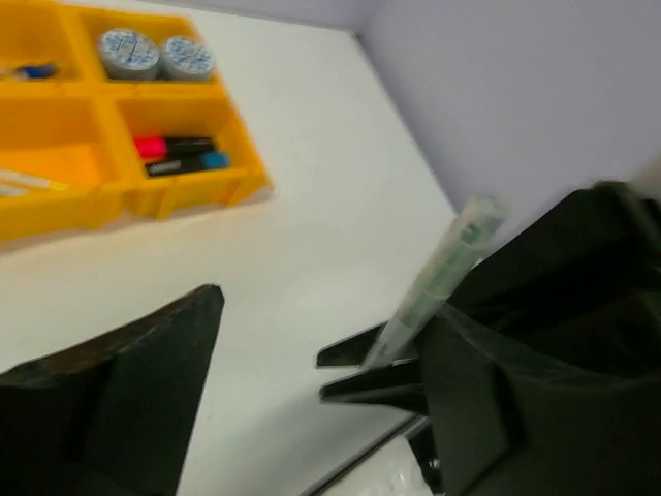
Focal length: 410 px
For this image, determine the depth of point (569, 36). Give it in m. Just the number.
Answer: 0.591
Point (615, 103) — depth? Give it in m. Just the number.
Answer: 0.569
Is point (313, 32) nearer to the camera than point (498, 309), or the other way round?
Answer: point (498, 309)
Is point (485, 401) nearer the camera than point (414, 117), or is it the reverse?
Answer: point (485, 401)
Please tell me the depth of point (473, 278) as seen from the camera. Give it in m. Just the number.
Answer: 0.148
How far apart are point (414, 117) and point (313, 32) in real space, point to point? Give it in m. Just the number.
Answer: 0.261
